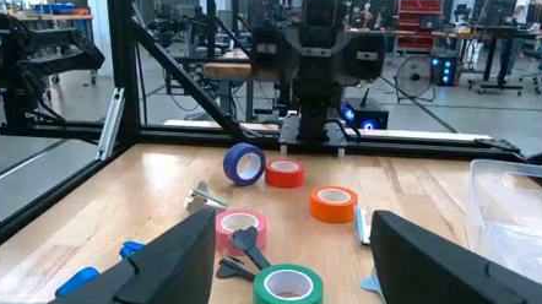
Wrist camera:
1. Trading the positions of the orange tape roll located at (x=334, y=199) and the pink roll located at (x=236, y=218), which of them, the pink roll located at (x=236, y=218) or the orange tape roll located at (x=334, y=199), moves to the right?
the pink roll
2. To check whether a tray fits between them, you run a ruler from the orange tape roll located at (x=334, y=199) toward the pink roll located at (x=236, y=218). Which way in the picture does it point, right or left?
left
